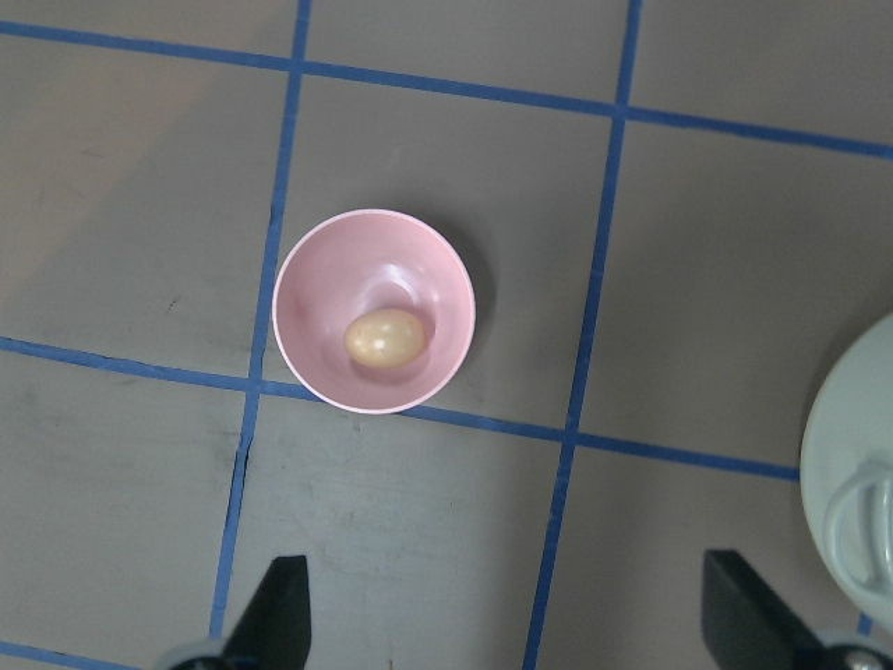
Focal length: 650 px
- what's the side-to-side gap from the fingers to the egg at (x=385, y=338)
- left 5.8 cm
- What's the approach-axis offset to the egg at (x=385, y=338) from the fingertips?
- approx. 29.4 cm
